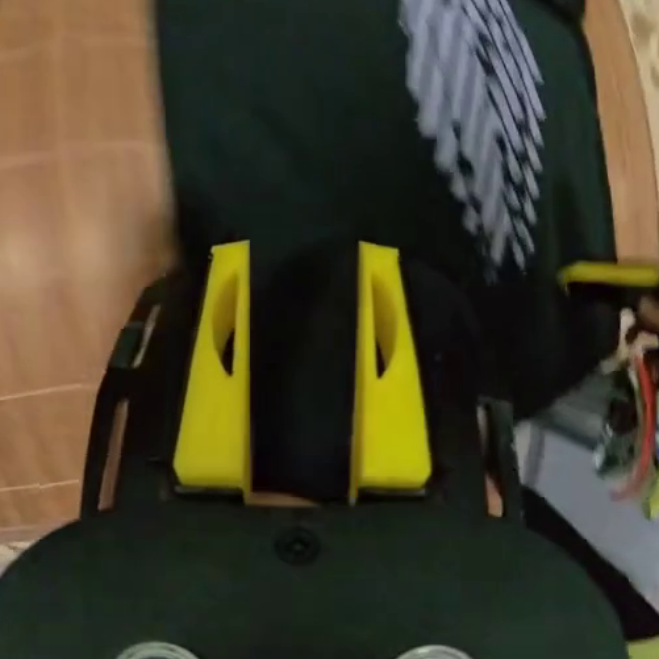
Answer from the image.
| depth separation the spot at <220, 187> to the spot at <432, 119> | 0.058 m |
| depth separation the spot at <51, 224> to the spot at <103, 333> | 0.028 m |
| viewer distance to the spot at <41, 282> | 0.167 m |
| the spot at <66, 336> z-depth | 0.180 m |
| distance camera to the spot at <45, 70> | 0.134 m |
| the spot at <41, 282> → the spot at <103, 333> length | 0.046 m |
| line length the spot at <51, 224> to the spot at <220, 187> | 0.100 m |
